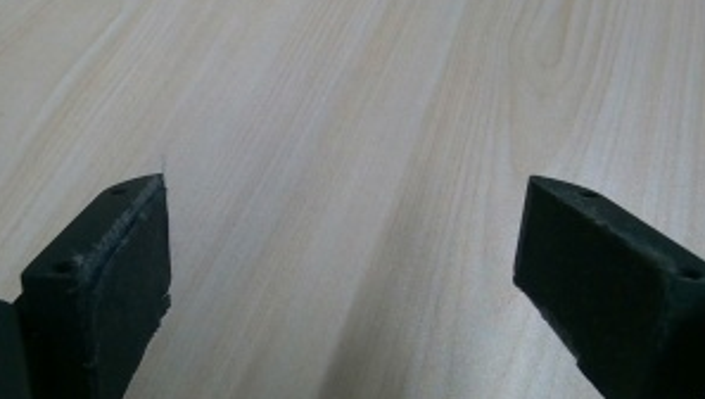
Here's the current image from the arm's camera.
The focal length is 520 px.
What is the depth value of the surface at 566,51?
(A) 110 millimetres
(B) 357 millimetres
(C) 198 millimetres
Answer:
C
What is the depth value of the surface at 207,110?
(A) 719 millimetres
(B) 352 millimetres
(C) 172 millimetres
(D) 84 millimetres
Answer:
C
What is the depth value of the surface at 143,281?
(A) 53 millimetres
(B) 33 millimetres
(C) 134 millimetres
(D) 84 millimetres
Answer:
D
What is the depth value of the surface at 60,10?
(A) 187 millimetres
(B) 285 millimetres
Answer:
A
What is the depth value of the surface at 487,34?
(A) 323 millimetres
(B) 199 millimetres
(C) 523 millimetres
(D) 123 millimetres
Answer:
B
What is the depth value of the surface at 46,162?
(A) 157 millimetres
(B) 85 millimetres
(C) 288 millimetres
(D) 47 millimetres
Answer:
A
